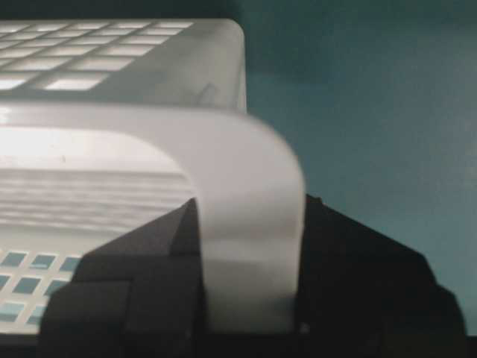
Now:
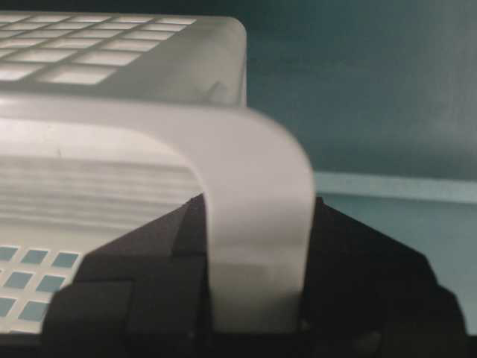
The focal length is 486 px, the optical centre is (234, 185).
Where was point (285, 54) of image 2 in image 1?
hidden
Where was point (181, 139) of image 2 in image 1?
moved
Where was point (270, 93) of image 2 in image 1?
hidden
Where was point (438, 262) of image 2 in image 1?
out of view
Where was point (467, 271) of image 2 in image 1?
out of view
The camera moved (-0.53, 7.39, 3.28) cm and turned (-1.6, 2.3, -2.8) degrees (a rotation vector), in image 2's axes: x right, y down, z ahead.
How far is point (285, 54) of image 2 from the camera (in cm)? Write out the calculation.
Same point in image 1: hidden, so can't triangulate
Estimated depth ≈ 19.7 cm
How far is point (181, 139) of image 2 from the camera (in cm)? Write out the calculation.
Same point in image 1: it moved, so can't triangulate
Estimated depth ≈ 8.1 cm
